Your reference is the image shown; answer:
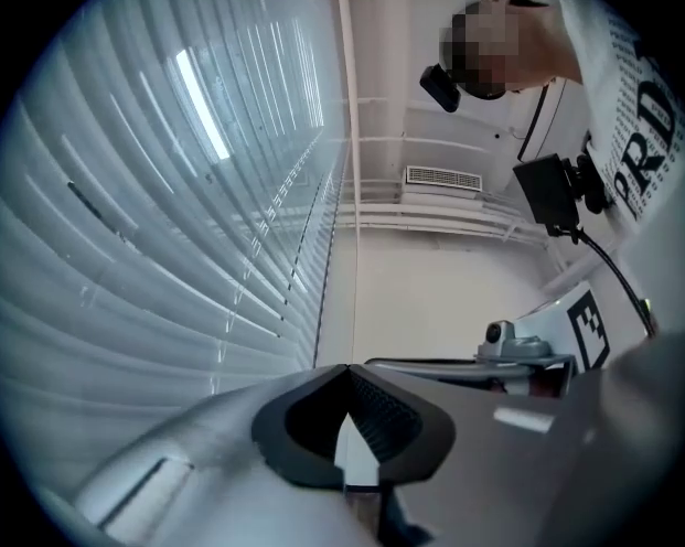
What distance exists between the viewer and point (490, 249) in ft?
6.274

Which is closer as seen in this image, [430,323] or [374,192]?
[430,323]

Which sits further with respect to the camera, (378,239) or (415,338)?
(378,239)

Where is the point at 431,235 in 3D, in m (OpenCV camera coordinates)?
(1.249, -0.537, 2.146)

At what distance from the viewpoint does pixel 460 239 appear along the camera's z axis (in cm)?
205.9

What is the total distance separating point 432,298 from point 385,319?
0.598m

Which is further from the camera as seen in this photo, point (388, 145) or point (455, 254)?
point (455, 254)

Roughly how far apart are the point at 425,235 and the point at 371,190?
96.5cm

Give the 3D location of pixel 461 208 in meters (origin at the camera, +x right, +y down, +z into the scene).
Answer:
(1.439, -0.786, 1.700)

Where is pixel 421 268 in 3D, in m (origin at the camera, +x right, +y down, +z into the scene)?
(0.961, -0.062, 1.906)

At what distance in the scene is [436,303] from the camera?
1.675 meters

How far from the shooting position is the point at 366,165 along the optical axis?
1.771 m

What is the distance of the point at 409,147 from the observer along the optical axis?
1531 mm

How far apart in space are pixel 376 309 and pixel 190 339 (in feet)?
5.617

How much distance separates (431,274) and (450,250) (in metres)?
0.501

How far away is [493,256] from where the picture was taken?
6.102 ft

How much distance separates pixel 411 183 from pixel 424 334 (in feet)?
5.212

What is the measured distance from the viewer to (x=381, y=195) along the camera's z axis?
2.038 m

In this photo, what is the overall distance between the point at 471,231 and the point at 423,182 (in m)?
0.895

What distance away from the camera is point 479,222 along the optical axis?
1.770m

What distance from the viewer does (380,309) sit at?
1.710 meters
